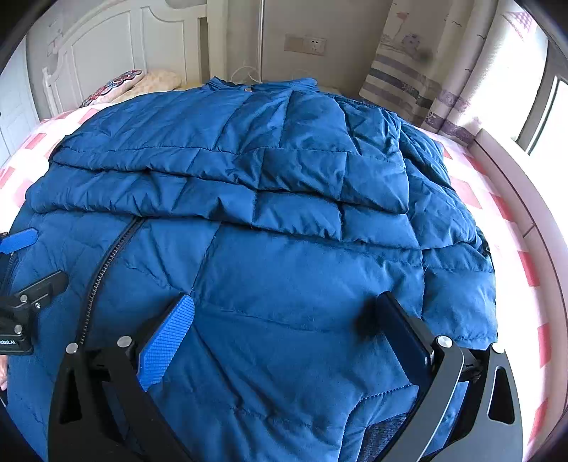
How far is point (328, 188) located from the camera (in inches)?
5.02

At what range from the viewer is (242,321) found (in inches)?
3.95

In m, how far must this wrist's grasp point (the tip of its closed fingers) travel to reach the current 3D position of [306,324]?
0.031

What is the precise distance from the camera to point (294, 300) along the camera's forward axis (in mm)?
104

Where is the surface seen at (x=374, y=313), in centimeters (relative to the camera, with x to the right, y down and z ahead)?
(4.7, 4.0, 10.5)

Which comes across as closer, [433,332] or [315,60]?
[433,332]

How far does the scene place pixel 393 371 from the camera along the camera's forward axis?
86 mm

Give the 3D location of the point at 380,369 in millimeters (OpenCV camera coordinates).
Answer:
(47, 65, 87)

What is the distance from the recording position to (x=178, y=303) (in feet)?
0.297

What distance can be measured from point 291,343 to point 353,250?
6.1 cm

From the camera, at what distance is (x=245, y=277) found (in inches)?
4.38

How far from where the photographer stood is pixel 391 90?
0.534 meters

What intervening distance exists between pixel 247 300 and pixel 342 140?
0.119 m

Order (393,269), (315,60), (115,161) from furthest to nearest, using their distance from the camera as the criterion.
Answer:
(315,60), (115,161), (393,269)

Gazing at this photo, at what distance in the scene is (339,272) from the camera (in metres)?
0.113

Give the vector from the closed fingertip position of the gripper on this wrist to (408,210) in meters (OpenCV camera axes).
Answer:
(0.082, -0.055, 0.003)

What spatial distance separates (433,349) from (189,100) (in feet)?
0.950

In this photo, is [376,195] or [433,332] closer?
[433,332]

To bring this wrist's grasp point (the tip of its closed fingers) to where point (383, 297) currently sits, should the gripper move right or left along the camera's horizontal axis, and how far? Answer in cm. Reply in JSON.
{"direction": "right", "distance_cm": 4.8}

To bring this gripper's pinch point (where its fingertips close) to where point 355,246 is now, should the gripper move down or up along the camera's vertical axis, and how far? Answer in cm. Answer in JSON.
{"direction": "up", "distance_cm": 3.1}

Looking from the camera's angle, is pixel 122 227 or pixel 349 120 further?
pixel 349 120

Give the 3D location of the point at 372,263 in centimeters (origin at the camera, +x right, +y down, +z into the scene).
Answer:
(4.9, 1.5, 11.7)

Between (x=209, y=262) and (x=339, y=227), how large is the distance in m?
0.076

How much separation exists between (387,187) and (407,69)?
673mm

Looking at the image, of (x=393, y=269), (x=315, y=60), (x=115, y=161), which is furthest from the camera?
(x=315, y=60)

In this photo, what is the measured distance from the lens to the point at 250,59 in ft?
2.389

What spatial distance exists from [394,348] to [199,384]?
9.1 centimetres
